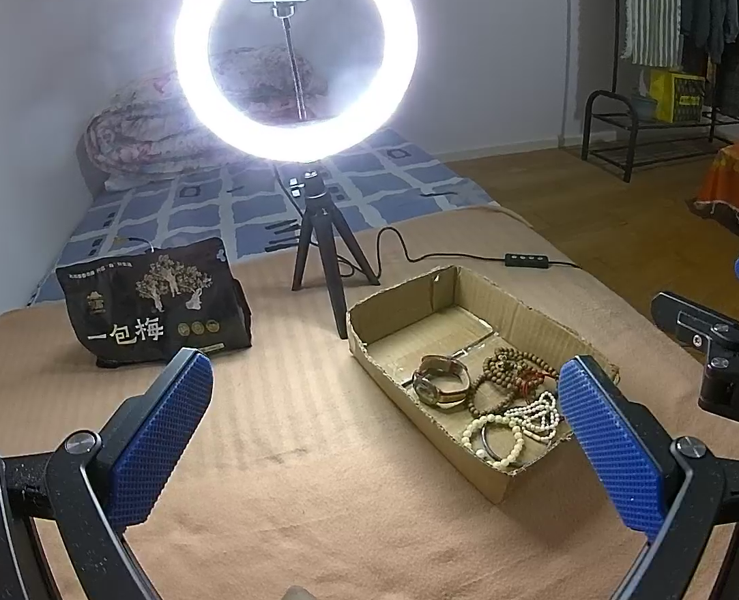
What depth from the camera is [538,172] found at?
5.758 feet

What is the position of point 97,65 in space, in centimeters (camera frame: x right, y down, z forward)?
(-98.1, -78.2, 108.4)

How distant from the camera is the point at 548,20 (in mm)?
1602

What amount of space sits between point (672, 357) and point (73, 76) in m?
1.539

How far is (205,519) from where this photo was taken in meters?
0.328

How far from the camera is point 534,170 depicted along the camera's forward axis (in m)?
1.793

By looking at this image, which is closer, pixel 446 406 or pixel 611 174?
pixel 446 406

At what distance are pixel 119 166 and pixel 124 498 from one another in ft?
4.017

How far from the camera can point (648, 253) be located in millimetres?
1167

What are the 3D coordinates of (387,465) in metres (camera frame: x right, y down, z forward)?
(0.015, 0.155, 0.372)

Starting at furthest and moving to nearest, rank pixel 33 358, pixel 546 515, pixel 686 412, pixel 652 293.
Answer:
1. pixel 652 293
2. pixel 33 358
3. pixel 686 412
4. pixel 546 515

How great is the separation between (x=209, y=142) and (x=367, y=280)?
0.778m

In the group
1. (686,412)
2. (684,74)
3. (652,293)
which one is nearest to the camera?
(686,412)

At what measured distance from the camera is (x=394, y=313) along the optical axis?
19.83 inches

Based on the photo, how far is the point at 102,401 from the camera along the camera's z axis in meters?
0.437

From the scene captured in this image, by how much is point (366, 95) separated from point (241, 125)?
14.0 centimetres

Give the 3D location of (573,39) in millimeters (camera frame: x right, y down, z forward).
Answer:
(1076, -1322, 1694)

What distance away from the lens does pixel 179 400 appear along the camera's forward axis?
101mm

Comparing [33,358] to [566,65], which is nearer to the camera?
[33,358]

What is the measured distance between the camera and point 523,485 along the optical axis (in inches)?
13.27

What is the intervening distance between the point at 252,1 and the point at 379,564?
0.531 m

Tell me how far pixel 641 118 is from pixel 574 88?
0.462 m

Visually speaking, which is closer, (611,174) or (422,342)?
(422,342)
